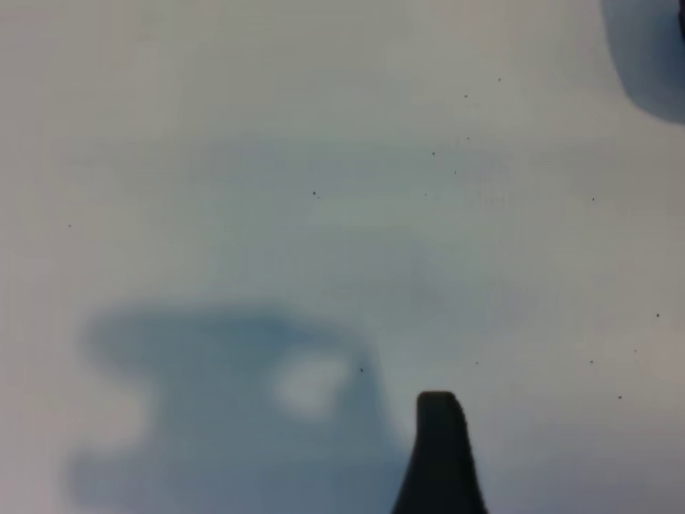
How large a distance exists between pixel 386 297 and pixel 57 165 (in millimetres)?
195

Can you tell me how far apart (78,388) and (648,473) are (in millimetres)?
258

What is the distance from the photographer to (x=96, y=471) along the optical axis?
241 mm

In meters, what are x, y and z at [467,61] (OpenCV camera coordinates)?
(0.073, -0.112, 0.345)

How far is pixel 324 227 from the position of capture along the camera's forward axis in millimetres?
293

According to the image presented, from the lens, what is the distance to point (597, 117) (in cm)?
32.8

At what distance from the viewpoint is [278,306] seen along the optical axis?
0.898 feet

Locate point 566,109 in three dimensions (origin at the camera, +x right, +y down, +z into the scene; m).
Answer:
(0.129, -0.079, 0.329)

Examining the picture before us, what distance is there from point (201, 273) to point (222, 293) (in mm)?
16

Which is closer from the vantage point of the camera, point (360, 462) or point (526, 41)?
point (360, 462)

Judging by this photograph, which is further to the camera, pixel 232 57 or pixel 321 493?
pixel 232 57

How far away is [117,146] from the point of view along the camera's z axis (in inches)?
12.30

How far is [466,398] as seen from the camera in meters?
0.26

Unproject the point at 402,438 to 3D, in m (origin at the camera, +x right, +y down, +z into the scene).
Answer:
(0.024, 0.088, 0.249)

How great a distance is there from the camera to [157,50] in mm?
344

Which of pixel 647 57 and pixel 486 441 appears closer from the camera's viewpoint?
pixel 486 441

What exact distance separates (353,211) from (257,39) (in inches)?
5.41

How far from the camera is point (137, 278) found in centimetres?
27.9

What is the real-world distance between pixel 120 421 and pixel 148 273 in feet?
0.23

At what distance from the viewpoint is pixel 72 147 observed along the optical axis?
0.31m

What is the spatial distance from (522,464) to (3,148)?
315mm
